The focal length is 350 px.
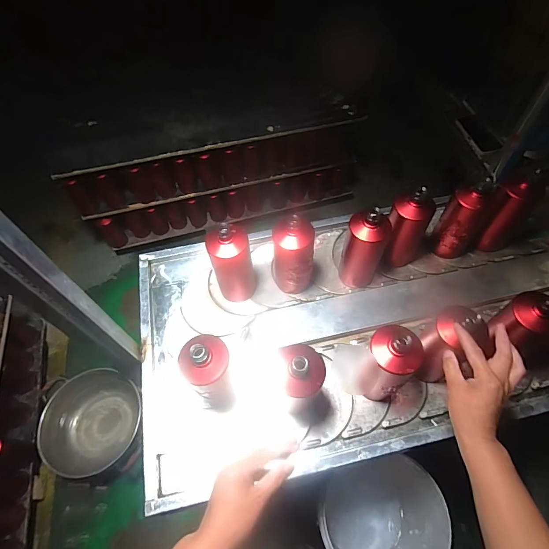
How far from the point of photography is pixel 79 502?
47.57 inches

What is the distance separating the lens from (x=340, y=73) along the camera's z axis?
1330mm

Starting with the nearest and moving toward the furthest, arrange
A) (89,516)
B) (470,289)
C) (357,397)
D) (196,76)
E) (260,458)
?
(260,458) → (357,397) → (470,289) → (89,516) → (196,76)

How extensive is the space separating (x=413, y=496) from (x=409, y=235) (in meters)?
0.883

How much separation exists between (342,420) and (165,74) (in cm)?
145.6

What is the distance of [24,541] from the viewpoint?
1.036m

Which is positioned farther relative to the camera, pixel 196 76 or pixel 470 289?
pixel 196 76

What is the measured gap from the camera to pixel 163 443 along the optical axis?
647 millimetres

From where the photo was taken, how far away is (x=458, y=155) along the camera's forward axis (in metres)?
1.141

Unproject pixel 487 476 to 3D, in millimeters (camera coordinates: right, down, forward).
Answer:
(245, 233, 401)

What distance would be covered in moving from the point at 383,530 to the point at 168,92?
5.860ft

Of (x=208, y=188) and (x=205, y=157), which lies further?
(x=208, y=188)

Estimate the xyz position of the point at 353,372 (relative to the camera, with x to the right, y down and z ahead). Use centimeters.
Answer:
(15.7, 19.6, 69.5)

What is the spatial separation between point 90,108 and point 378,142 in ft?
3.993

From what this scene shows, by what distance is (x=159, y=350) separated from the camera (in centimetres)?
74.1

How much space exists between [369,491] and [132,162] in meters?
1.402

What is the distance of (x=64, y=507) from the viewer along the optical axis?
1181 mm

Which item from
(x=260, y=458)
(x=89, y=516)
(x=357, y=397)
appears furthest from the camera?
(x=89, y=516)

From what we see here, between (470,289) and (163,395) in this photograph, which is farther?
(470,289)

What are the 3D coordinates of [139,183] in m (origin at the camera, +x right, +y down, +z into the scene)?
(-0.536, -0.360, 1.387)

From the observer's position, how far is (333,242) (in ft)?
2.824

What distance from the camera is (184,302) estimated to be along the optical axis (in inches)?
31.43

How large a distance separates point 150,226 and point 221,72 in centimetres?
72.1
